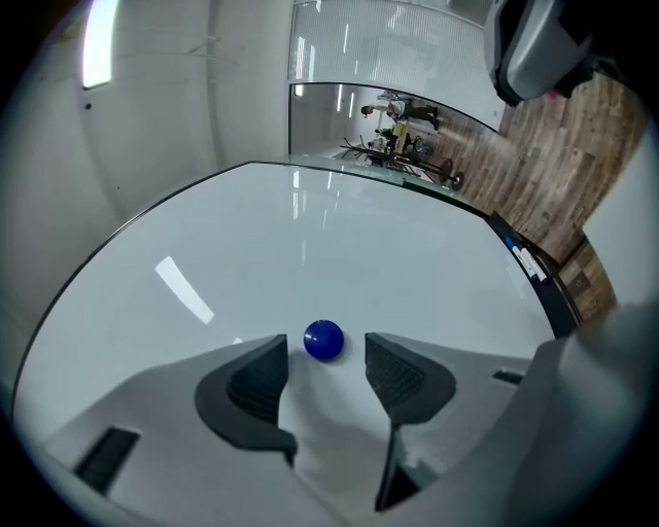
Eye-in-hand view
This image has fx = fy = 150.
| the spot at (470, 296) rearward offset from the small round blue magnet located at (323, 341) | 61 mm. |
| which farther the glossy white whiteboard located at (309, 256) or the spot at (214, 206) | The spot at (214, 206). |
| deeper of the spot at (440, 157) and the spot at (348, 344) | The spot at (440, 157). |
| the spot at (235, 163) observed depth | 1976 mm. |
| the spot at (415, 240) camera range | 234 mm. |
